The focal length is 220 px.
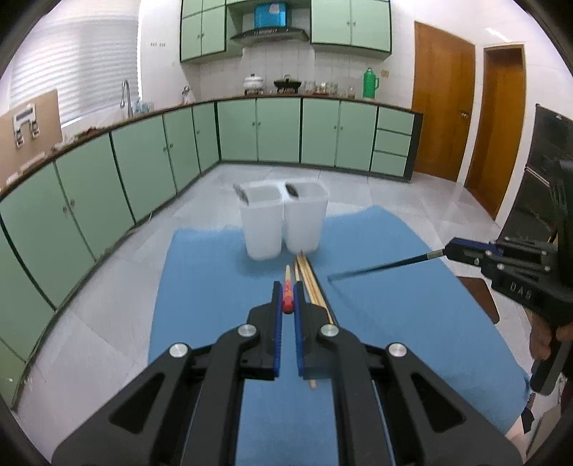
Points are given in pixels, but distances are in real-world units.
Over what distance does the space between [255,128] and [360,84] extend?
53.30 inches

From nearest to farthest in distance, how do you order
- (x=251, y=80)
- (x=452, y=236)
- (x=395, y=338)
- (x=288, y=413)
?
(x=288, y=413) → (x=395, y=338) → (x=452, y=236) → (x=251, y=80)

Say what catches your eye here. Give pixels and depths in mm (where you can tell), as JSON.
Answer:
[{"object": "blue mat", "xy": [394, 322], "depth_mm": 290}, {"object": "black chopstick", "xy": [379, 267]}]

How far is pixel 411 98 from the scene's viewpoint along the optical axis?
6.438 feet

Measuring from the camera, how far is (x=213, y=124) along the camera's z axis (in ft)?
6.95

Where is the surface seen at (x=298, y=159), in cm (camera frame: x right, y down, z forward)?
(11.3, -80.1, 224.7)

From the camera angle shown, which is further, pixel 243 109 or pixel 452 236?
pixel 243 109

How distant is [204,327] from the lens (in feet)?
0.94

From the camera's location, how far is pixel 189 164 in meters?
1.84

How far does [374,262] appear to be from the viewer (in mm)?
401

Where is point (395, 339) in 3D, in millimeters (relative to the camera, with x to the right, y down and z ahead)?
(156, 151, 267)

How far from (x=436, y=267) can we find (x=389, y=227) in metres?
0.16

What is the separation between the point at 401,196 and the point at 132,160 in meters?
2.21

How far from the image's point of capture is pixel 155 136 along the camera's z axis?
1309 mm

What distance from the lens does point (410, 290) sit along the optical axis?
0.34 meters

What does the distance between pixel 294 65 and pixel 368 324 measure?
2.79 metres

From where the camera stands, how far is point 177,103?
6.739 ft

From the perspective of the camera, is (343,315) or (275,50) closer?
(343,315)
